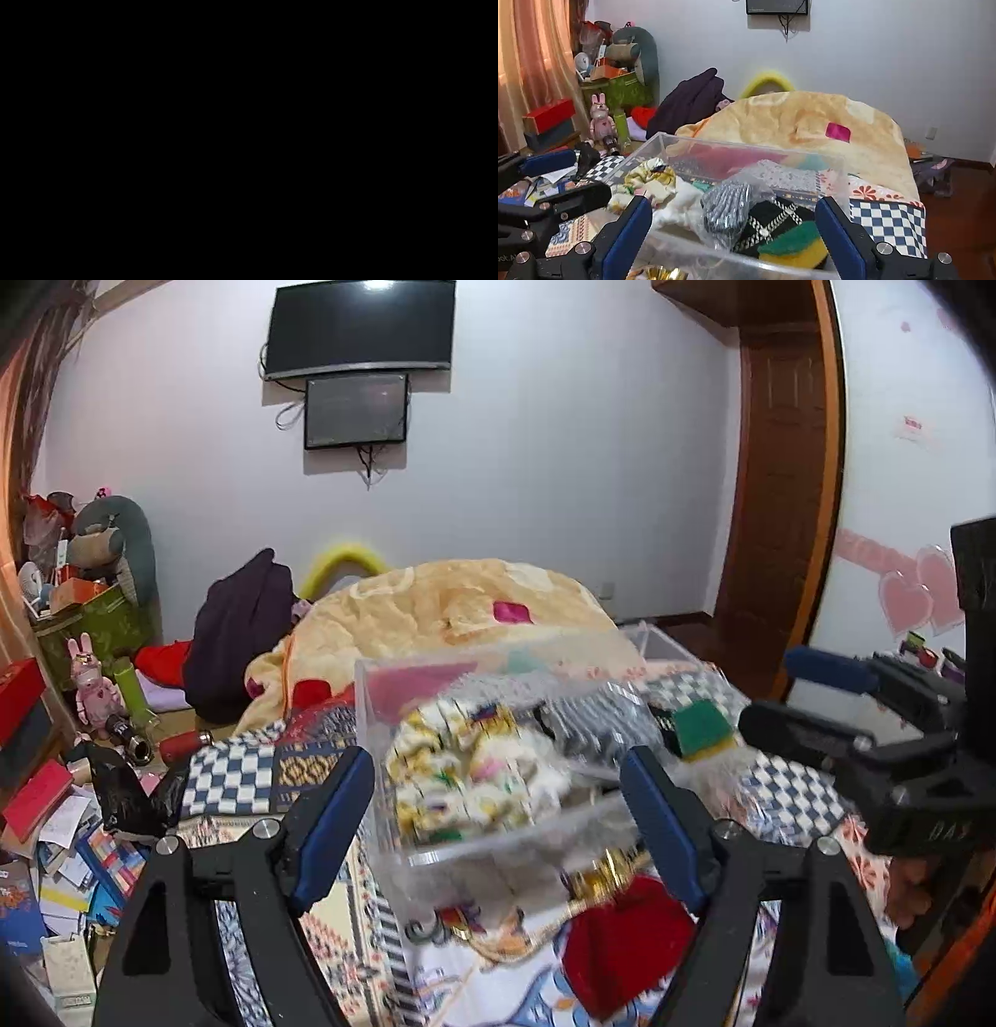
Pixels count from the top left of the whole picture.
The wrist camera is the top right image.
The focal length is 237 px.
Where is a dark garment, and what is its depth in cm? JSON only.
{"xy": [693, 104], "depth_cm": 94.3}
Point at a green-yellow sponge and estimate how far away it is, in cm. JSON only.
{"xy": [794, 247], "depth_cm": 16.0}
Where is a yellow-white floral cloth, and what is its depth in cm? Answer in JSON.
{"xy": [651, 180], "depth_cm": 22.8}
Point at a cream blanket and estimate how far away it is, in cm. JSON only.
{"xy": [796, 119], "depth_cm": 78.1}
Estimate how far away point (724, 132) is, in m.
0.79
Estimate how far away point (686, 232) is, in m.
0.20
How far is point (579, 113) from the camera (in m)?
1.56
